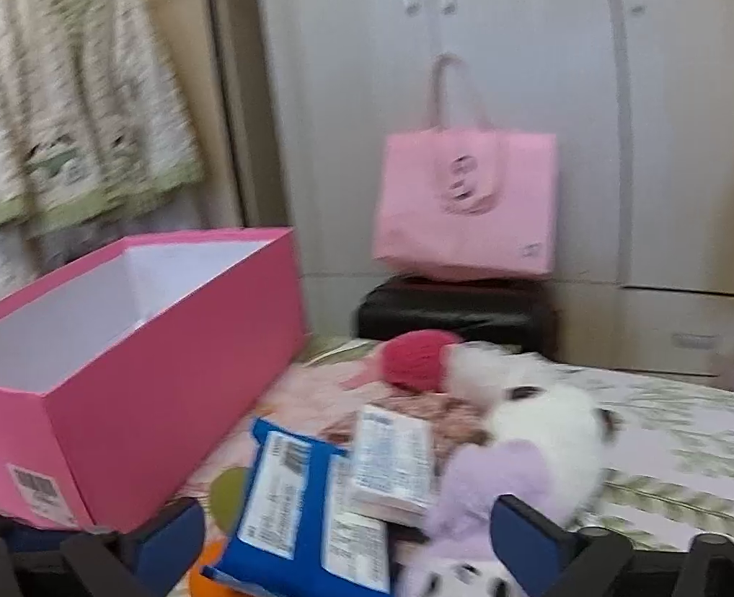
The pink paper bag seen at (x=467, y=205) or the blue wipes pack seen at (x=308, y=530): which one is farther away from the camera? The pink paper bag
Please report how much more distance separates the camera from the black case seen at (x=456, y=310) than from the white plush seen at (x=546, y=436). Around 679 millimeters
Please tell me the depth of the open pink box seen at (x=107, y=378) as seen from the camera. Around 254 millimeters
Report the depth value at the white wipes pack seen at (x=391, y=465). Around 257 millimeters
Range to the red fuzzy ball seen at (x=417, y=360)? Around 399 millimeters
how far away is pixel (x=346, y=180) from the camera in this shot Around 1114 millimeters
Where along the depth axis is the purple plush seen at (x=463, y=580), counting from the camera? Around 188 millimeters
